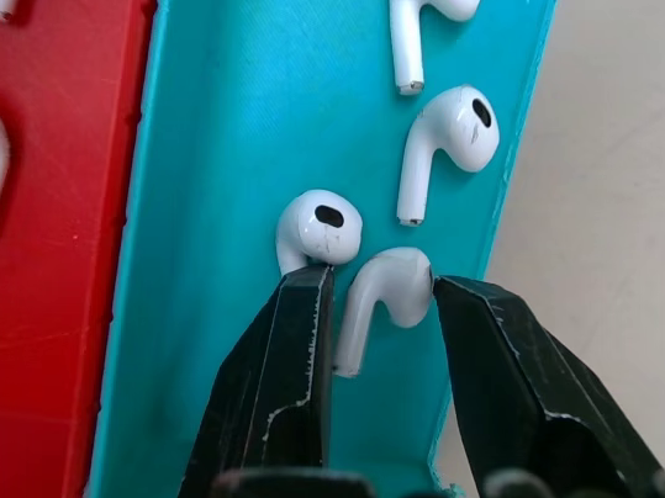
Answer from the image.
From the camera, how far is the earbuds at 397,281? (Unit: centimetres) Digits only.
9.9

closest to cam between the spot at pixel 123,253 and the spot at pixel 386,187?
spot at pixel 123,253

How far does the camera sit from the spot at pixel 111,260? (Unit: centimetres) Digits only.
8.4

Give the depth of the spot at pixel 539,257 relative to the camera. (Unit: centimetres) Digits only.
11.3

